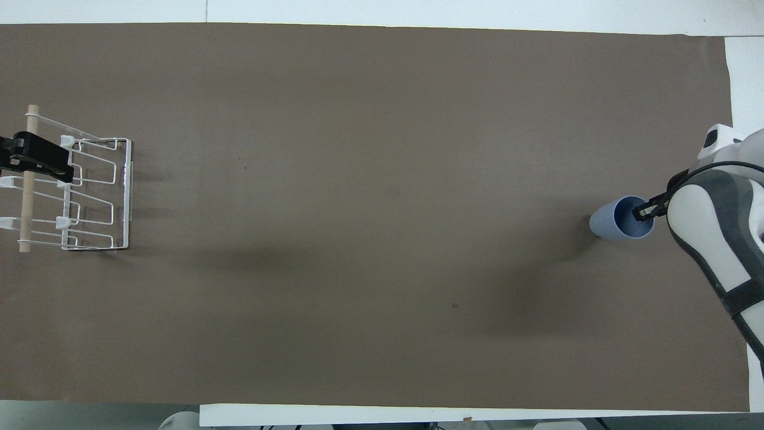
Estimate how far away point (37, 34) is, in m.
0.885
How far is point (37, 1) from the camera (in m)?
0.898
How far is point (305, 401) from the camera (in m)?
0.817
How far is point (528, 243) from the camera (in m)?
0.848
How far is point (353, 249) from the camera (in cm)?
84.6
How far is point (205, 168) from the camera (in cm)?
85.0
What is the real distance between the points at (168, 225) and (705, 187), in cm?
89.7
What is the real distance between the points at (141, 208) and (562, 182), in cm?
88.5
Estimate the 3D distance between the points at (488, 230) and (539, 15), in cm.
48.8
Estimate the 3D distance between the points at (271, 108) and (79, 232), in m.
0.472
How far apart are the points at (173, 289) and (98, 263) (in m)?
0.171
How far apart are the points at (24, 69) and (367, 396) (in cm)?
101.3
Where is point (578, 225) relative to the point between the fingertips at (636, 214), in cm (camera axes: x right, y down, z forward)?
-7.8, 2.4, 7.0
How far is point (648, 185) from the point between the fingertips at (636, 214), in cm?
12.2
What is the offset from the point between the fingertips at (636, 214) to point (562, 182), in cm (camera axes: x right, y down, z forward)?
-10.8, -6.7, 7.7
